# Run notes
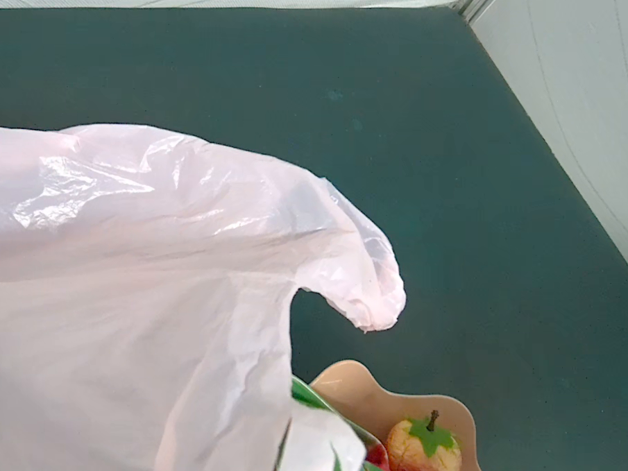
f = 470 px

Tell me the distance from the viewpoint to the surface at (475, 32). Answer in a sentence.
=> The surface at (475, 32) sits about 843 millimetres away.
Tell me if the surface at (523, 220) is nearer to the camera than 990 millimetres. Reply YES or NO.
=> YES
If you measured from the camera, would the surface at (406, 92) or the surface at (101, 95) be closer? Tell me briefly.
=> The surface at (101, 95).
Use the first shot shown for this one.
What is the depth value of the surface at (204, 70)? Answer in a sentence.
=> It's 501 millimetres away.
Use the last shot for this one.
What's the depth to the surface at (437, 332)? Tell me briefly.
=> Roughly 485 millimetres from the viewpoint.
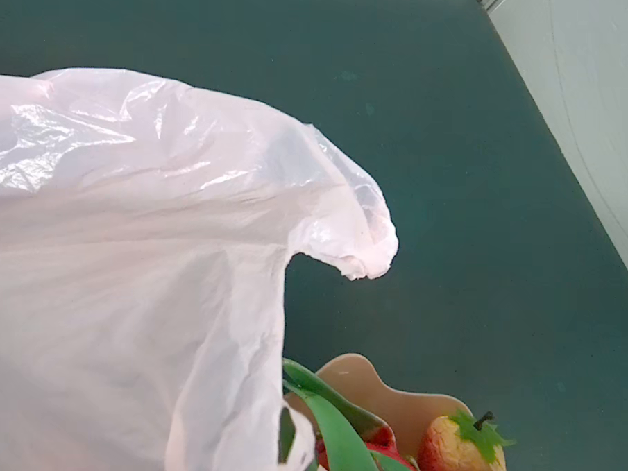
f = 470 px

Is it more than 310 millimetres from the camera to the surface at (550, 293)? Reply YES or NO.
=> YES
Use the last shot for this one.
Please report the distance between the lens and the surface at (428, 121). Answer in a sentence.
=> Its depth is about 593 millimetres.
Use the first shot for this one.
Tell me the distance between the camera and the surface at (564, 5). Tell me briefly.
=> 751 millimetres from the camera.
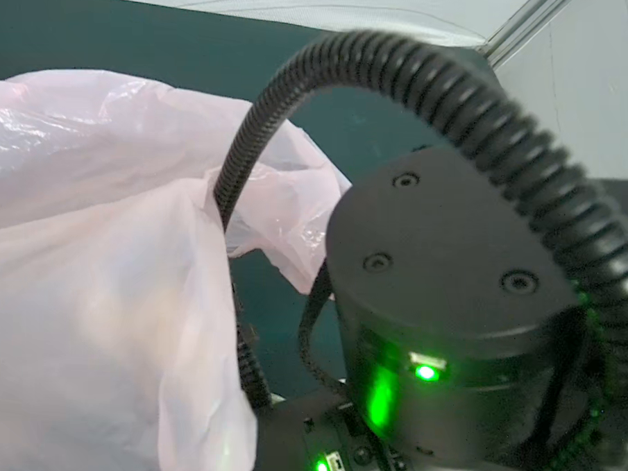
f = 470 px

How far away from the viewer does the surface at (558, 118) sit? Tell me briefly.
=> Roughly 778 millimetres from the viewpoint.
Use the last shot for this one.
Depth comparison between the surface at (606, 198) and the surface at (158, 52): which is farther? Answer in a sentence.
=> The farther one is the surface at (158, 52).
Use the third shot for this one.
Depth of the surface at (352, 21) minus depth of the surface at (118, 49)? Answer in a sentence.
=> My estimate is 210 millimetres.
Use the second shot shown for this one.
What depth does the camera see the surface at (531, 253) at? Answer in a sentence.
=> The surface at (531, 253) sits about 587 millimetres away.
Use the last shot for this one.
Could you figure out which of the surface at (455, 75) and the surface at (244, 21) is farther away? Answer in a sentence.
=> That would be the surface at (244, 21).
